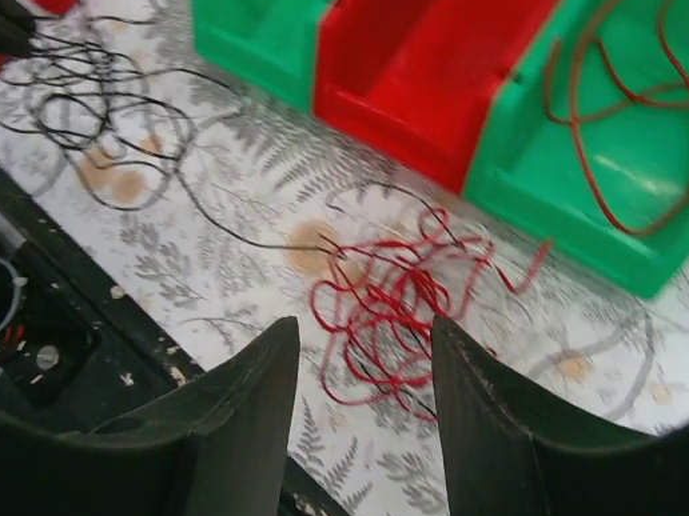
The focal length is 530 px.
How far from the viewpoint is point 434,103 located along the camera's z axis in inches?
14.33

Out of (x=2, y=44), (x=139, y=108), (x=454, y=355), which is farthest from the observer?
(x=139, y=108)

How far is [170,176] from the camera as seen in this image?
1.389 feet

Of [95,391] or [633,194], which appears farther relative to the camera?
[95,391]

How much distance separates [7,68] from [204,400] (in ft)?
1.864

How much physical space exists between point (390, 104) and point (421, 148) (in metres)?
0.072

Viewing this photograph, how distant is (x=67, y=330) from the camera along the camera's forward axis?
41.2cm

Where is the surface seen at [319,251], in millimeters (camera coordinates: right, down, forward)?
(-17, -5, 366)

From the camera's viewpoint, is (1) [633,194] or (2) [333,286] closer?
(1) [633,194]

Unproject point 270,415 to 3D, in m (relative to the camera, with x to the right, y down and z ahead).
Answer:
(-0.015, 0.033, 0.109)

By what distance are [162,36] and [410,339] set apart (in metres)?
0.346

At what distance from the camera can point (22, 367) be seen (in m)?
0.417

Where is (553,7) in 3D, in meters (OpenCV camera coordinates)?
(0.111, -0.133, 0.272)

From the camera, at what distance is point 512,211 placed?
0.968 ft

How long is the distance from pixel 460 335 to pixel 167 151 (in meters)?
0.366

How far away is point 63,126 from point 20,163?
0.052 meters

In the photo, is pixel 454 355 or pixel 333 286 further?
pixel 333 286

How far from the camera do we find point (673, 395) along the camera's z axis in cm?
27.7

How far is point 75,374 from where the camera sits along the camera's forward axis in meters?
0.406

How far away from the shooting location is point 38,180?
0.467 meters

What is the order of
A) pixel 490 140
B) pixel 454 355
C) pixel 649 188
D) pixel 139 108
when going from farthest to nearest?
pixel 139 108 → pixel 649 188 → pixel 490 140 → pixel 454 355

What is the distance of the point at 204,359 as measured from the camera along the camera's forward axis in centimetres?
37.1

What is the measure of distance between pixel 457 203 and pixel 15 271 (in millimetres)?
353
